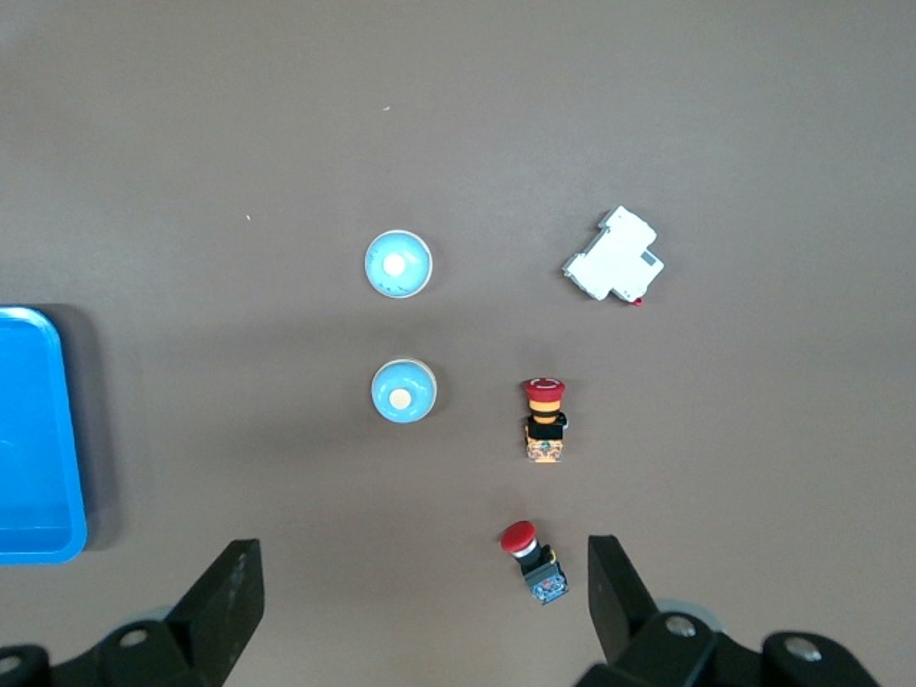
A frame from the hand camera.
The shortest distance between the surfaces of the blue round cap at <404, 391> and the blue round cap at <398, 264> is 6.1 centimeters.
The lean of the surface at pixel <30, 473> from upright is 90 degrees.
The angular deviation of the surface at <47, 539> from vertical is 30 degrees.
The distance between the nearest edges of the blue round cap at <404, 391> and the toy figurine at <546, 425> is 8.4 centimeters.
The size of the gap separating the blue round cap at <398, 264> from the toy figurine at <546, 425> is 13.3 centimeters.
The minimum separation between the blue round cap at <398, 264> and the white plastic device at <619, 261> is 11.9 centimeters.
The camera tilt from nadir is 9 degrees.
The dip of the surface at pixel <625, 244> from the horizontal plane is 0 degrees.
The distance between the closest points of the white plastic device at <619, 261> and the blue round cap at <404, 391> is 15.3 centimeters.
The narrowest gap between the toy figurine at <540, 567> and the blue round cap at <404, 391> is 15.0 centimeters.
